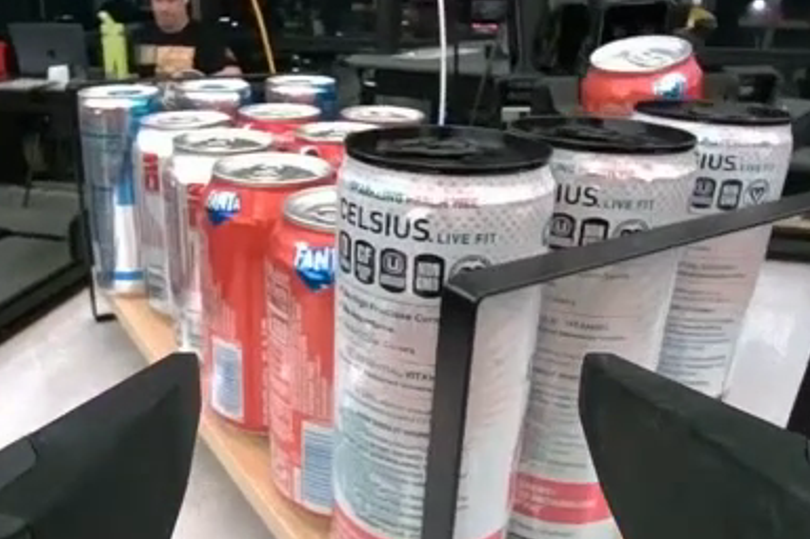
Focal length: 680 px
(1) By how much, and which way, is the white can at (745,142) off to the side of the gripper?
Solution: right 134 mm
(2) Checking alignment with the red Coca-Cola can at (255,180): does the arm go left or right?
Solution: left
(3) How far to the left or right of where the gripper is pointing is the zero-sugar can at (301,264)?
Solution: left 18 mm
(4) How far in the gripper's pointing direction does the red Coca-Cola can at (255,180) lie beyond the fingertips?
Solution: 180 mm
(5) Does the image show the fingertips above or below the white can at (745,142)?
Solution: below
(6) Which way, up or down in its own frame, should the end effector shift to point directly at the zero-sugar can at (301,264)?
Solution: down
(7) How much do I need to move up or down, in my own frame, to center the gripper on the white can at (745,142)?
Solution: up 15 mm
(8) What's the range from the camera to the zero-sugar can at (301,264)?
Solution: 228 mm
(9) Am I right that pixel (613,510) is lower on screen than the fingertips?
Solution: yes
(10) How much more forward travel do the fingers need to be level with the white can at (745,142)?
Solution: 135 mm
